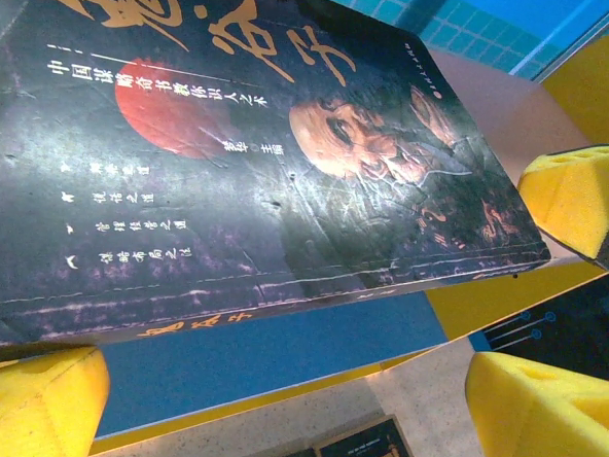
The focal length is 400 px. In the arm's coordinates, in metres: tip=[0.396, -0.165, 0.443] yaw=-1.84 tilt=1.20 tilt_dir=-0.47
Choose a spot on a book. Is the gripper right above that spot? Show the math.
Book: at (195, 152)
Where the gripper would land: (284, 372)
Error right in the picture: about -0.032 m
Error up in the picture: about 0.055 m
Picture right, in the arm's axes = (cos(yaw), sin(yaw)) = (cos(-1.84), sin(-1.84)) = (-0.266, -0.964)
Picture up, in the arm's axes = (-sin(yaw), cos(yaw)) = (0.964, -0.266)
Move = error right * picture right + error up * picture up = -0.032 * (-0.266, -0.964) + 0.055 * (0.964, -0.266) = (0.062, 0.016) m
Target = tip + move = (0.396, -0.165) + (0.062, 0.016) = (0.458, -0.149) m
Distance to move = sqrt(0.062^2 + 0.016^2) = 0.064 m
Lined up (within 0.02 m)? 0.064 >= 0.02, so no
